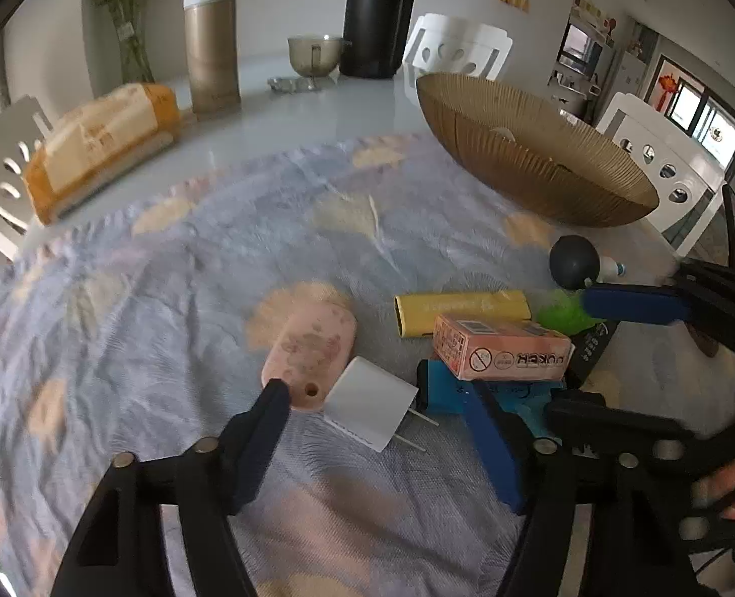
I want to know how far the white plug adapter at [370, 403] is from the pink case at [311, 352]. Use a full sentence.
From the white plug adapter at [370, 403] to the pink case at [311, 352] it is 0.040 meters.

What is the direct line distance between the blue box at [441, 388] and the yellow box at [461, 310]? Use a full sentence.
The segment joining the blue box at [441, 388] and the yellow box at [461, 310] has a length of 0.047 meters.

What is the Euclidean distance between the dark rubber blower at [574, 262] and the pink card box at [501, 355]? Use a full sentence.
The distance from the dark rubber blower at [574, 262] to the pink card box at [501, 355] is 0.113 meters.

